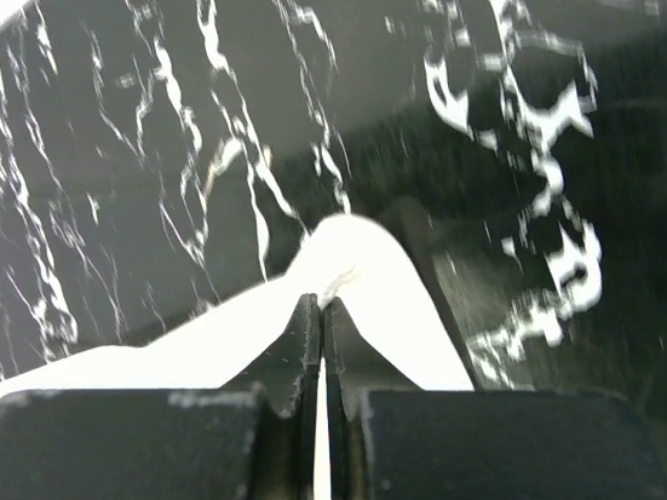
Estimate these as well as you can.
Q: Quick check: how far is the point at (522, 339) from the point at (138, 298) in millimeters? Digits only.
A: 216
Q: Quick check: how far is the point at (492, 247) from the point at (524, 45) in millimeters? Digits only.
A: 69
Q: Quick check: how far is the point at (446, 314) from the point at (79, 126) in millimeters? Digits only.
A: 240
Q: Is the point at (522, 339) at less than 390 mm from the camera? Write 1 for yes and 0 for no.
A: 1
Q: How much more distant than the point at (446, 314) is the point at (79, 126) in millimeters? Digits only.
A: 95
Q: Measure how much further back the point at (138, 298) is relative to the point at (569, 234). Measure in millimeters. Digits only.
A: 125
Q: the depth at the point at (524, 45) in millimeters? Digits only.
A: 154
